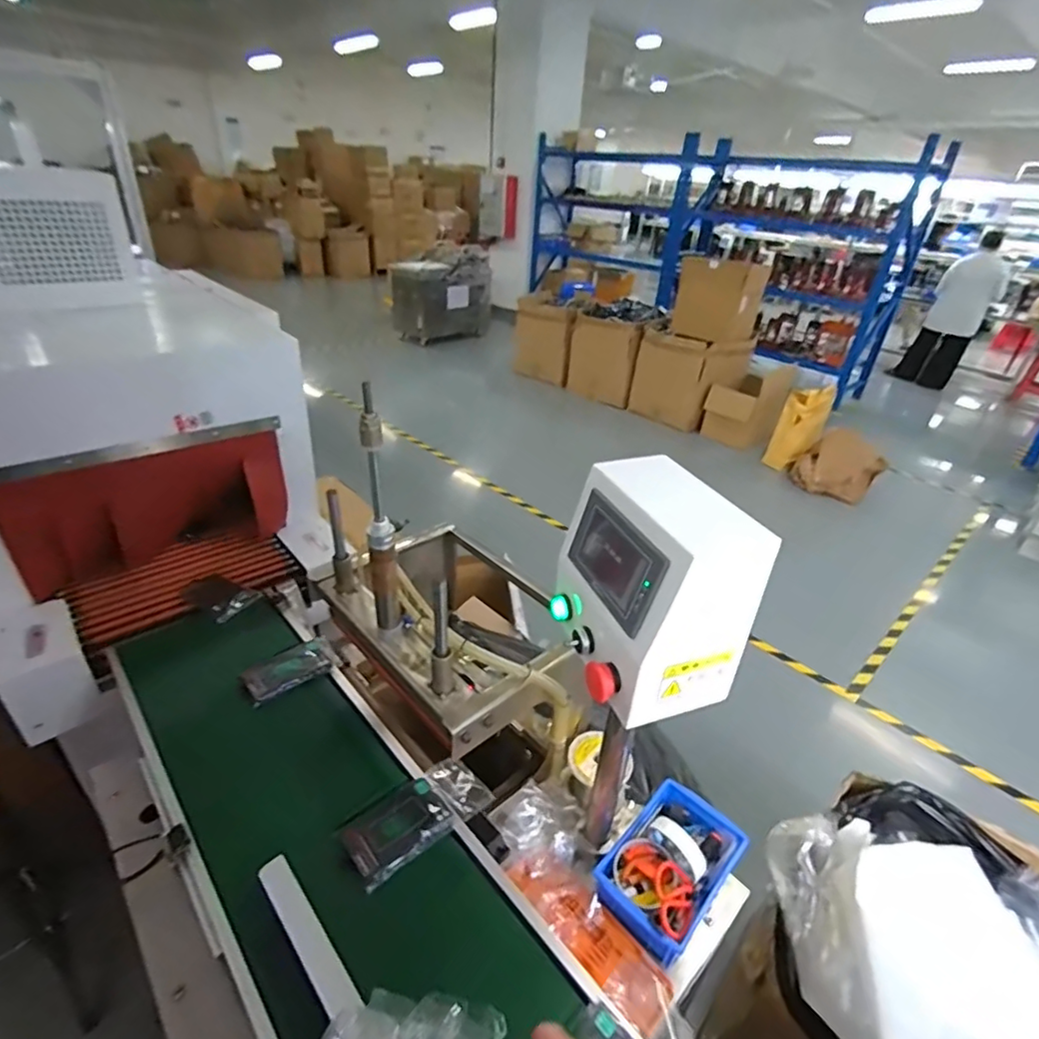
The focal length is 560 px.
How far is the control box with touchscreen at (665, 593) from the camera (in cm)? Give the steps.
Edges: (706, 484), (623, 726)
Actual size ≈ 26.4 cm
Size in the image = sqrt((706 - 623)^2 + (726 - 484)^2) = 256 px
Distance = focal length * actual size / size in the image = 560 * 26.4 / 256 = 57.8 cm
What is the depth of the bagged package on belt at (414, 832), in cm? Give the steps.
Edges: (351, 864), (474, 774)
Actual size ≈ 21.1 cm
Size in the image = sqrt((474 - 351)^2 + (864 - 774)^2) = 152 px
Distance = focal length * actual size / size in the image = 560 * 21.1 / 152 = 77.7 cm
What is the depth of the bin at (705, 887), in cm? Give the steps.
Edges: (721, 814), (626, 929)
Actual size ≈ 21.3 cm
Size in the image = sqrt((721 - 626)^2 + (929 - 814)^2) = 149 px
Distance = focal length * actual size / size in the image = 560 * 21.3 / 149 = 80.1 cm
